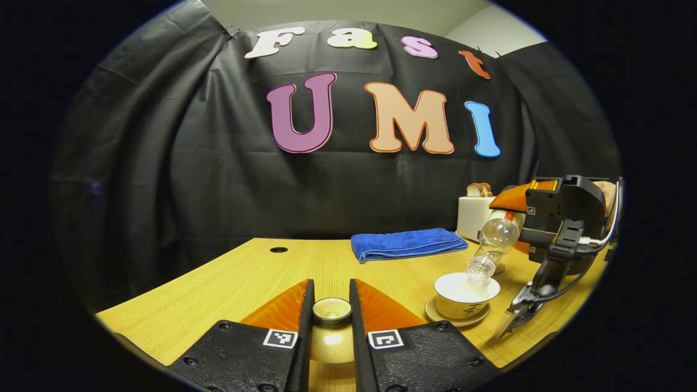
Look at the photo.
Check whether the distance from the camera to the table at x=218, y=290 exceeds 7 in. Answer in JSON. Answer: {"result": true}
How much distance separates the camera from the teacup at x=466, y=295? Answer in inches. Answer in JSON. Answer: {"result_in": 6.3}
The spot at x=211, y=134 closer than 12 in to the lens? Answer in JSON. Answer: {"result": false}
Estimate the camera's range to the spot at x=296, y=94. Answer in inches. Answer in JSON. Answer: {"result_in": 24.5}
